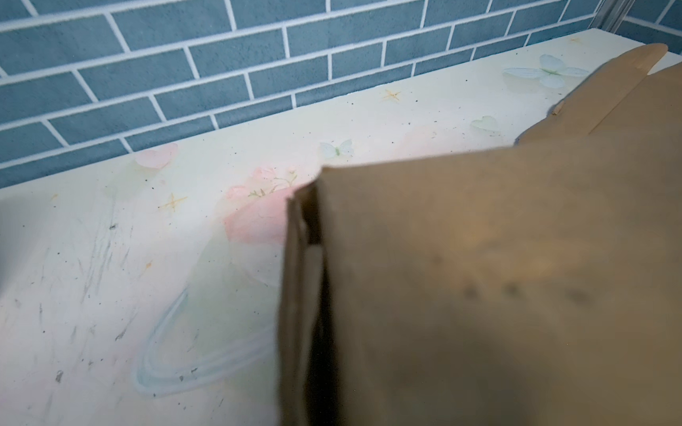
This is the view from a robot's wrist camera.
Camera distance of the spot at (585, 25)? 23.5 inches
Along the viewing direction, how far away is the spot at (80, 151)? 13.8 inches
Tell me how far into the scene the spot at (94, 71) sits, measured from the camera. 12.1 inches
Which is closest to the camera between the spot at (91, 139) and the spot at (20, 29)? the spot at (20, 29)
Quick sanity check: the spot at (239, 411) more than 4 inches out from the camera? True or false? true
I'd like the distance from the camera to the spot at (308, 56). 15.8 inches
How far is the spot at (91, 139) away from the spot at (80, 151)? 1.0 inches
